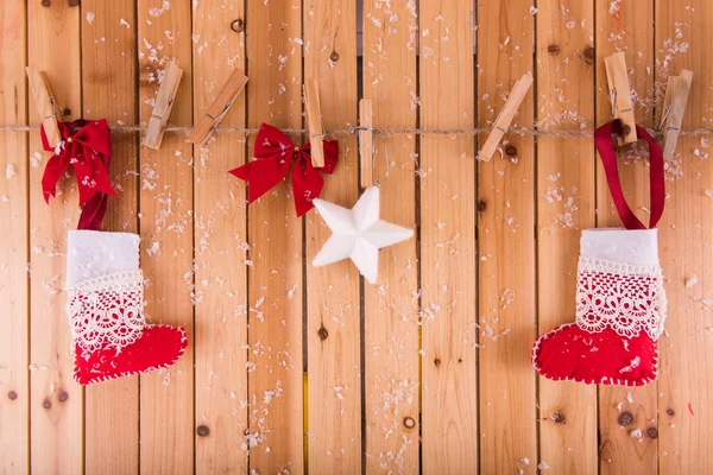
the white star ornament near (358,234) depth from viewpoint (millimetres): 452
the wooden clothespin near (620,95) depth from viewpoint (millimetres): 456
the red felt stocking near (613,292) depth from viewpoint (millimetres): 453
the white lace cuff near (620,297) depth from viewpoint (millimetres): 452
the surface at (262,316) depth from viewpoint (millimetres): 491
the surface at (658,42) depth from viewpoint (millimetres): 483
